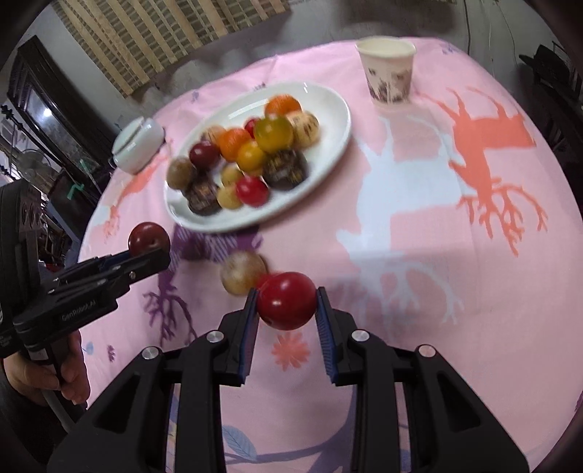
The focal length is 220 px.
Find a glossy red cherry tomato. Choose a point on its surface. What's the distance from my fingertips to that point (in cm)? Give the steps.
Where the fingertips would meet: at (290, 299), depth ≈ 12.9 cm
Glossy red cherry tomato: at (287, 300), depth ≈ 10.2 cm
Ahead = object depth - fingertip depth = 10.2 - 12.9 = -2.7 cm
Right of the fingertips ≈ -0.2 cm
Down from the fingertips ≈ -0.7 cm
Straight-line distance = √(ahead² + right² + down²) = √((-2.7)² + (-0.2)² + (-0.7)²) = 2.8 cm
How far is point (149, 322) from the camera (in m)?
0.228
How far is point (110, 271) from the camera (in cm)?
11.3
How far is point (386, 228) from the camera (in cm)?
17.7
